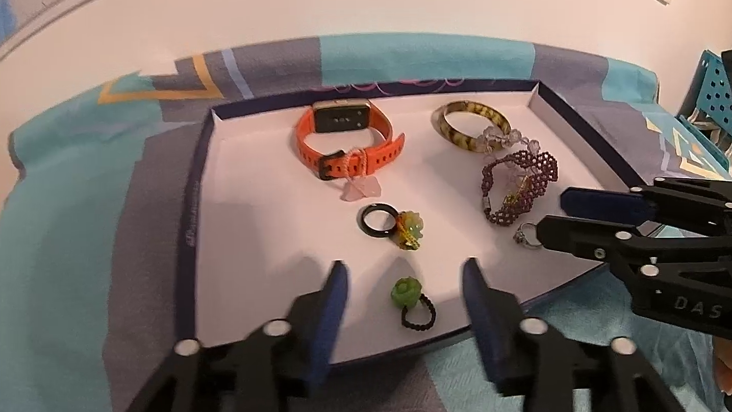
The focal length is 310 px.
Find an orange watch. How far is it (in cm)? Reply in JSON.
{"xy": [331, 115], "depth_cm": 21.7}
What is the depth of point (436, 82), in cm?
24.8
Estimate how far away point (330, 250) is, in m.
0.16
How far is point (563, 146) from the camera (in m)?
0.26
